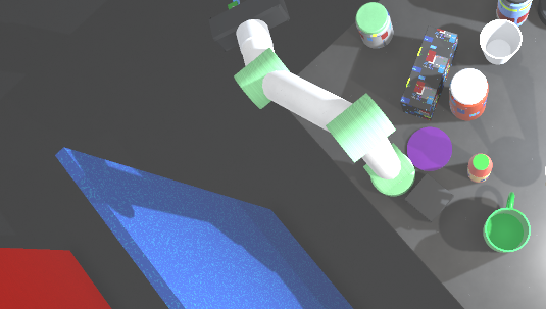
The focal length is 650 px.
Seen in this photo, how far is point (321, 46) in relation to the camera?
7.615 feet

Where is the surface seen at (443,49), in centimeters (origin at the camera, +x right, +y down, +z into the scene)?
(34.7, -21.4, 130.0)

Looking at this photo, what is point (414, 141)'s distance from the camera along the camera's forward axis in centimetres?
137.2

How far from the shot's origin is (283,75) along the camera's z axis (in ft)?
3.41

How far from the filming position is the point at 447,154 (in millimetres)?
1348

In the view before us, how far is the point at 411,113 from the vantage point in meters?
1.38

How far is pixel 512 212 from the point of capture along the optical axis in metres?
1.24

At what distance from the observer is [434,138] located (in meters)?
1.36

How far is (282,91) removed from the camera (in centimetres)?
102.8

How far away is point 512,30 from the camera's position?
129.7 cm

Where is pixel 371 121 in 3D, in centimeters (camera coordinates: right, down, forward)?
(14.1, -4.7, 91.8)

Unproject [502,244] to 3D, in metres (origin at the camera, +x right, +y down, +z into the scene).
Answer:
(0.468, 0.183, 1.288)
